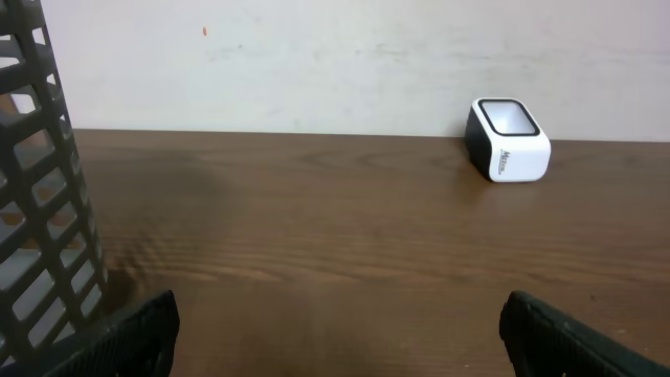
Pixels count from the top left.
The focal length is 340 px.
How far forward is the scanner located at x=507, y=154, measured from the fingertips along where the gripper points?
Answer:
36.2 centimeters
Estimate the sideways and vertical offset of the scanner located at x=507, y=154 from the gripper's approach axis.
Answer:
right by 22.9 centimeters, then down by 8.7 centimeters
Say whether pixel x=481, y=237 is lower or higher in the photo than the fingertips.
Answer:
higher
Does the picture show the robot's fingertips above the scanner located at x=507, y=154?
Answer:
no
